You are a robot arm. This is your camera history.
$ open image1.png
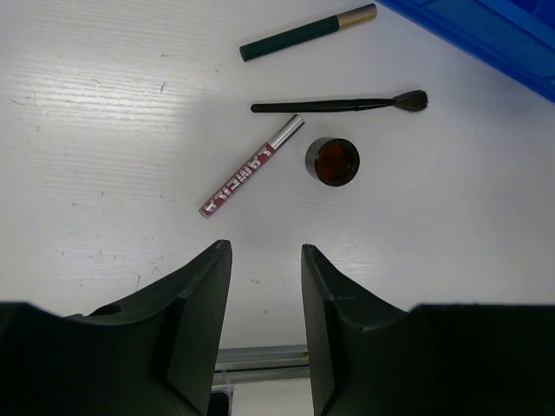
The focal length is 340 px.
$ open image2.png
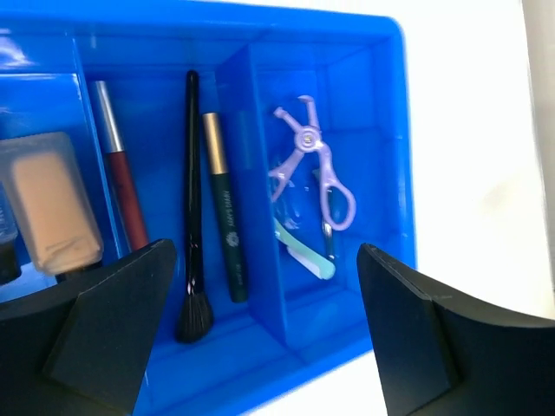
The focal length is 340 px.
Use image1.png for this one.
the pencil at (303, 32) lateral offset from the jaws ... right 1.1 in
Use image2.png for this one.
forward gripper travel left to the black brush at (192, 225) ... 2.0 in
